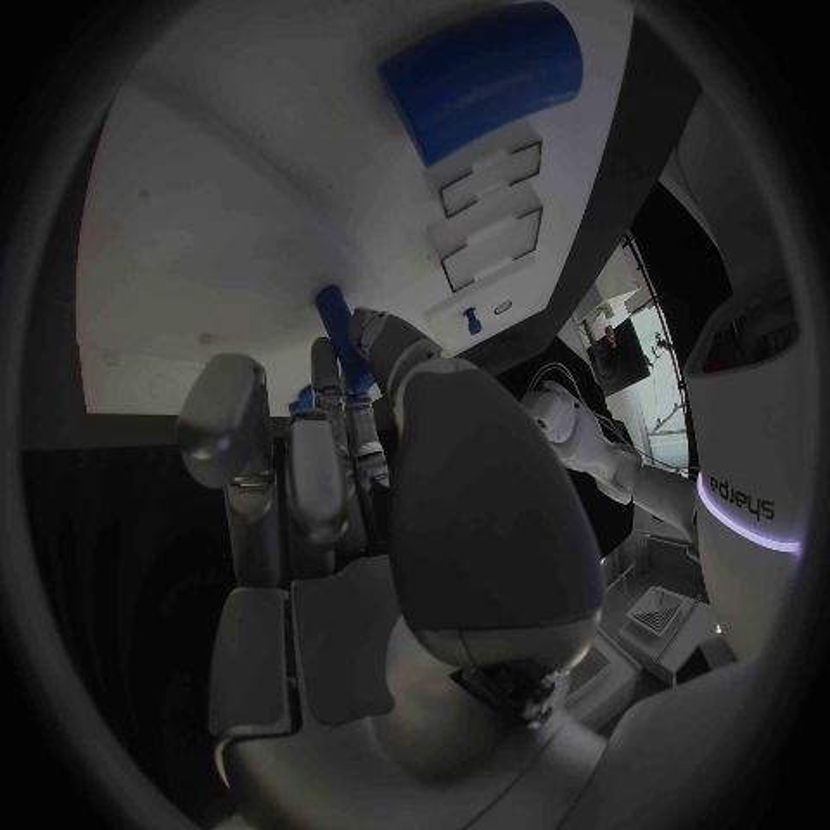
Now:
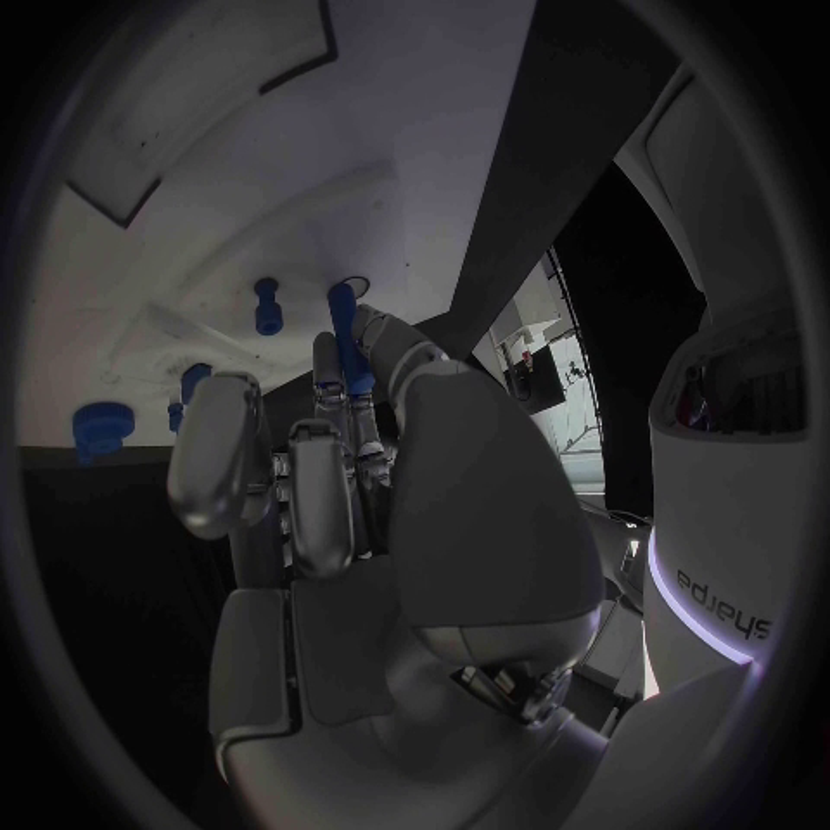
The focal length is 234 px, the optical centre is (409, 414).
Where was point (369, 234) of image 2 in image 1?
[516, 282]
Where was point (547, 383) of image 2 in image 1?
[631, 357]
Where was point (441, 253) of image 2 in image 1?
[545, 280]
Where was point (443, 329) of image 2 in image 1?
[540, 320]
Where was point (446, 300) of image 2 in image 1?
[545, 302]
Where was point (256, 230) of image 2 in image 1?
[473, 286]
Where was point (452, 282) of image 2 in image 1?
[549, 292]
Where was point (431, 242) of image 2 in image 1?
[541, 277]
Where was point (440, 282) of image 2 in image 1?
[542, 294]
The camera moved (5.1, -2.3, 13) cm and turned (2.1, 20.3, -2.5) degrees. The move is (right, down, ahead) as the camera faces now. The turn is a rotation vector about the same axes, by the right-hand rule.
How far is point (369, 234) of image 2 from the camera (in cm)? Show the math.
In image 1: (516, 282)
Lens distortion: too large to triangulate
Depth ≈ 10.0 cm
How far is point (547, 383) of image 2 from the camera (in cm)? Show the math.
In image 1: (631, 357)
Lens distortion: too large to triangulate
Depth ≈ 149.5 cm
